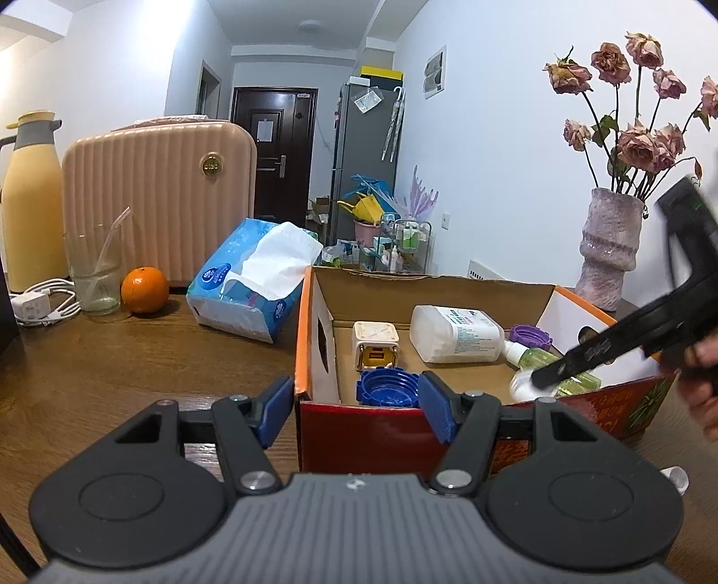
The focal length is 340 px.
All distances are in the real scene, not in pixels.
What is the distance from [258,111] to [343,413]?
4.861 m

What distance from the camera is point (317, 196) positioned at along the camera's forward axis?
179.24 inches

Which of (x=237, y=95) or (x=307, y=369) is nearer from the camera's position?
(x=307, y=369)

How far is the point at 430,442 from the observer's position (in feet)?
0.499

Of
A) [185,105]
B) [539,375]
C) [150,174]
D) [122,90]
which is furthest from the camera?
[185,105]

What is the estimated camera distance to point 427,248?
212.2 cm

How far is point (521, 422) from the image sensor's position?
0.296 feet

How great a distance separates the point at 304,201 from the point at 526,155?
3.811 meters

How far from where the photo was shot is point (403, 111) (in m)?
2.648

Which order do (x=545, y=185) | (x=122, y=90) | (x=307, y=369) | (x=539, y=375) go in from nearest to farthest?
(x=307, y=369), (x=539, y=375), (x=545, y=185), (x=122, y=90)

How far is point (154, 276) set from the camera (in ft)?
1.165

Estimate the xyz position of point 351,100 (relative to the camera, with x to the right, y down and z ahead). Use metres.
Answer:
(-0.058, -1.763, 2.612)

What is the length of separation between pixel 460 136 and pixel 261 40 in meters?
3.402

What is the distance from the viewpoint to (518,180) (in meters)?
1.188

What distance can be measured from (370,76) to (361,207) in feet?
4.443

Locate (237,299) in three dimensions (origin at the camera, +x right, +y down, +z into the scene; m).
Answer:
(-0.114, 0.000, 0.305)

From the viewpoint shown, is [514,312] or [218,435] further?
[514,312]

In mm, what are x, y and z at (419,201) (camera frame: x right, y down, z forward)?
(443, -708, 2318)

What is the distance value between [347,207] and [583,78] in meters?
2.483

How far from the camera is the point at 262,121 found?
13.288 ft

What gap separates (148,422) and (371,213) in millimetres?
2589

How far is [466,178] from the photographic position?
5.350 feet

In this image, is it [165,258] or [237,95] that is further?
[237,95]
